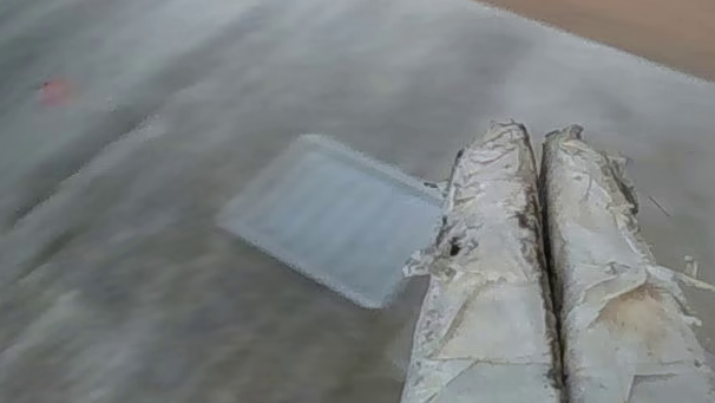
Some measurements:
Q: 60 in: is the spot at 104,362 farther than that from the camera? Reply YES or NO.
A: NO
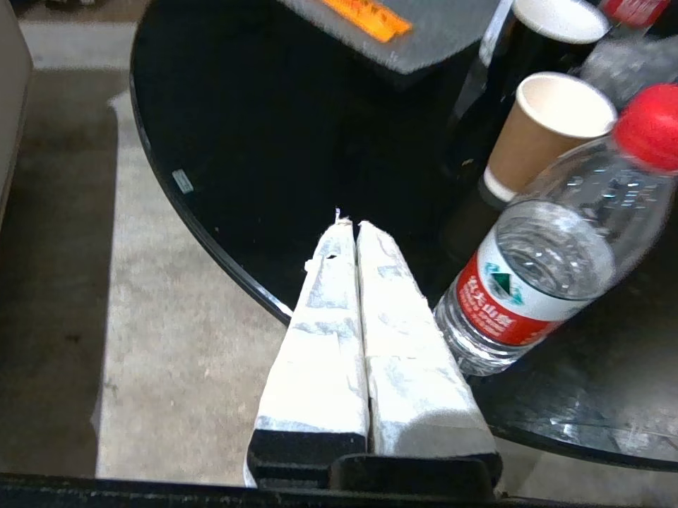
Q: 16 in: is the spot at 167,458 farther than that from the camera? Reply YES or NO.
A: YES
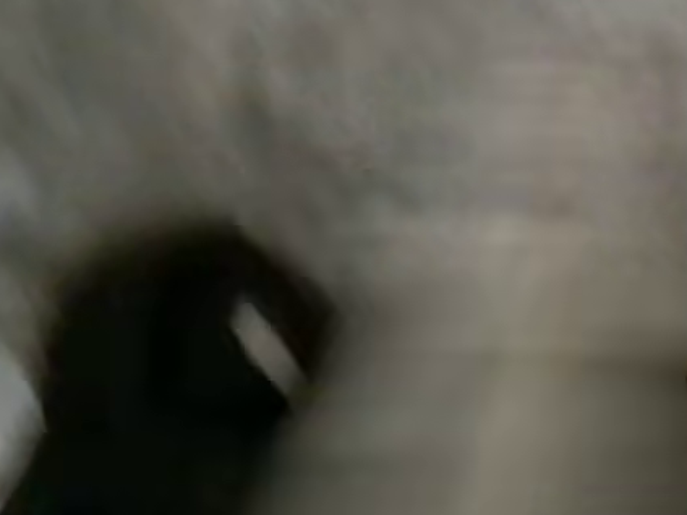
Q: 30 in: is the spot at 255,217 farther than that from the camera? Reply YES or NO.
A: NO
